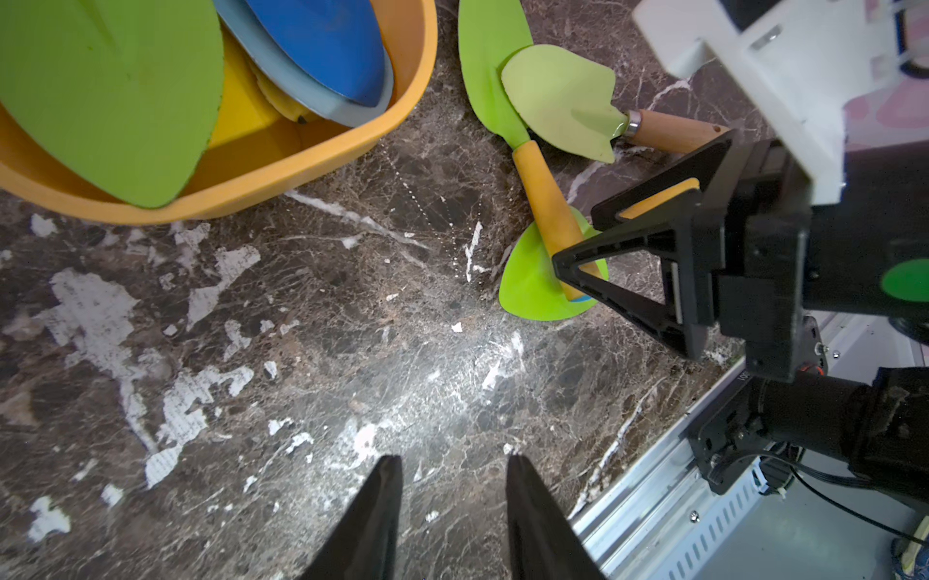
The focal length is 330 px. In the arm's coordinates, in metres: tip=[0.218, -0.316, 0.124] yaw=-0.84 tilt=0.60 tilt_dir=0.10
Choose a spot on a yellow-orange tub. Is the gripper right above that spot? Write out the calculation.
Yellow-orange tub: at (302, 166)
Going straight down, the gripper lands at: (386, 378)
Error right in the image ≈ -0.043 m
Error up in the image ≈ 0.093 m
Image right, in the arm's axes = (cos(yaw), sin(yaw)) = (cos(-0.84), sin(-0.84)) = (0.667, -0.745)
Image up, in the arm's axes = (-sin(yaw), cos(yaw)) = (0.745, 0.667)
Move = error right · image right + error up · image up = -0.043 · (0.667, -0.745) + 0.093 · (0.745, 0.667) = (0.041, 0.094) m
Goal = tip + move = (0.218, -0.316) + (0.041, 0.094) = (0.259, -0.222) m
Length of the move = √(0.041² + 0.094²) = 0.103 m
Lined up (within 0.02 m)? 0.103 ≥ 0.02, so no
